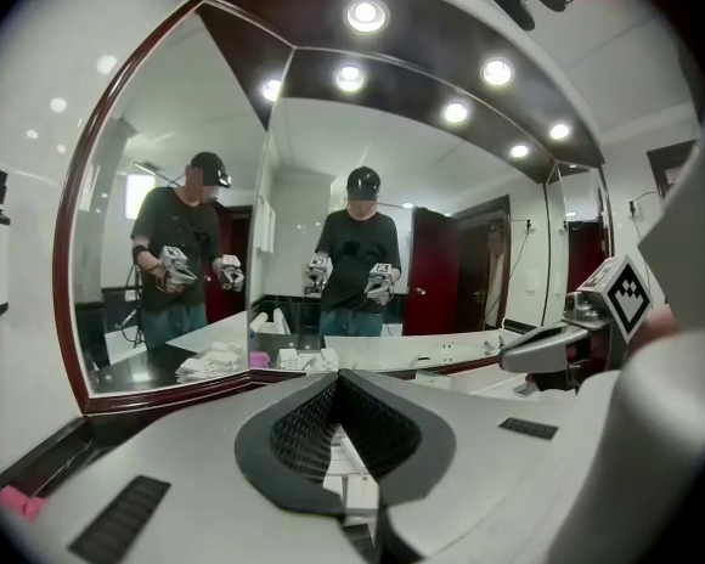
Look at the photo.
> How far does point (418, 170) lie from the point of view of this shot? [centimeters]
151.1 cm
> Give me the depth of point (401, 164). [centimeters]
144.8 cm
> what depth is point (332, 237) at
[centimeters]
108.0 cm
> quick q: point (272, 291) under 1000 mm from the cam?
no
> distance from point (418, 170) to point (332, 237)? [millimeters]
1147 mm
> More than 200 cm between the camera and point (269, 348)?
no
